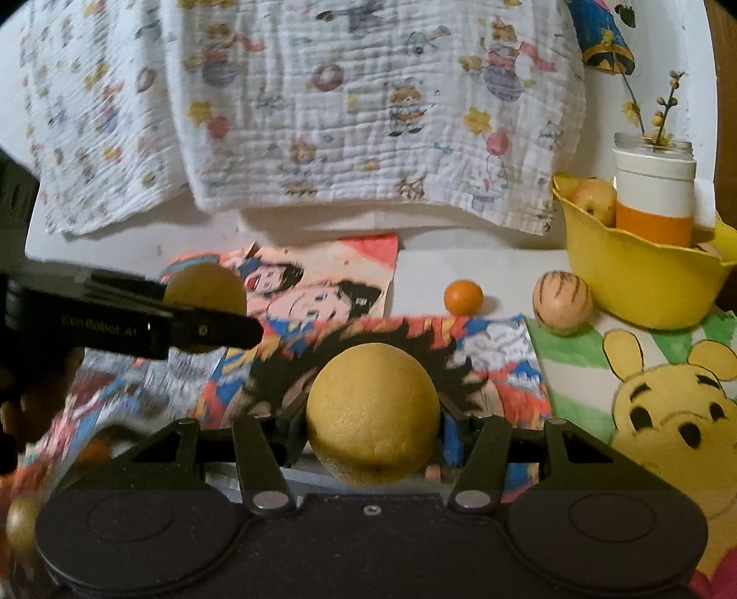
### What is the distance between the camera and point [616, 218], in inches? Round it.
About 10 in.

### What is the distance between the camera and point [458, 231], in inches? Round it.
About 16 in.

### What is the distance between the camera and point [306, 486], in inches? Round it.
About 7 in.

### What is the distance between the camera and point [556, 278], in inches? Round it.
About 10 in.

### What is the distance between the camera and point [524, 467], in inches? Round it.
About 6 in.

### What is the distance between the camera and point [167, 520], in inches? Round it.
About 2 in.

